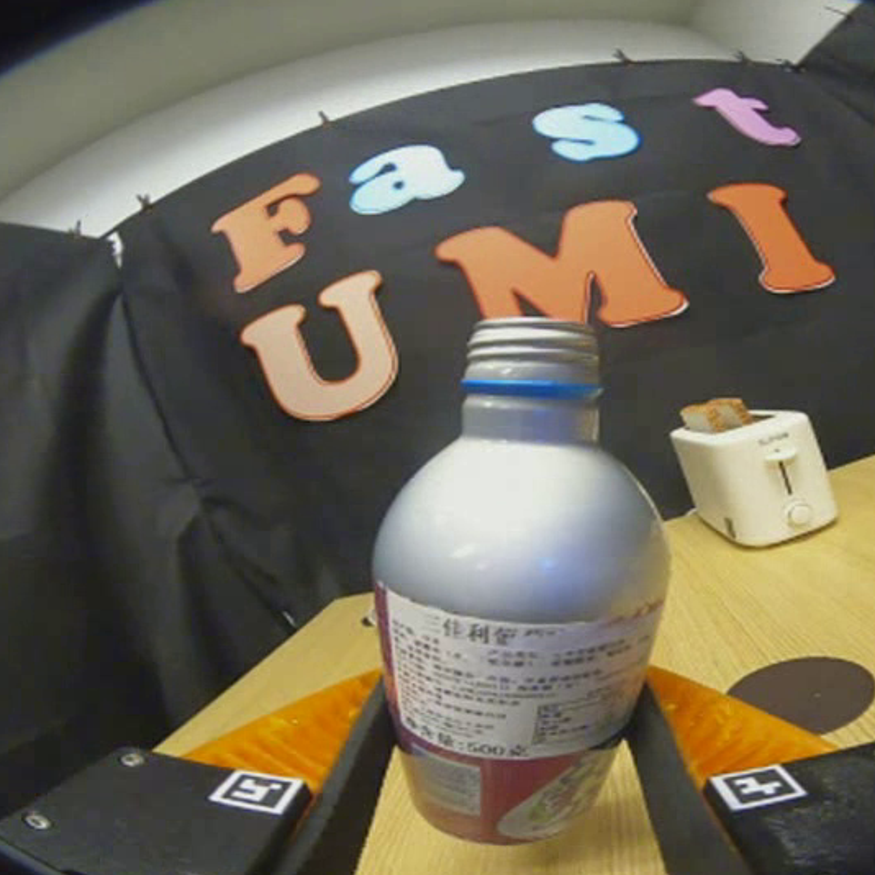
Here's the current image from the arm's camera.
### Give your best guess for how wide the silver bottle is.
0.06 m

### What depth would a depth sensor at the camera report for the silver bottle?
0.09 m

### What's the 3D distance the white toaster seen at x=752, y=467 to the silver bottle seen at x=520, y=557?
0.50 m

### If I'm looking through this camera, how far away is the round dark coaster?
0.30 m

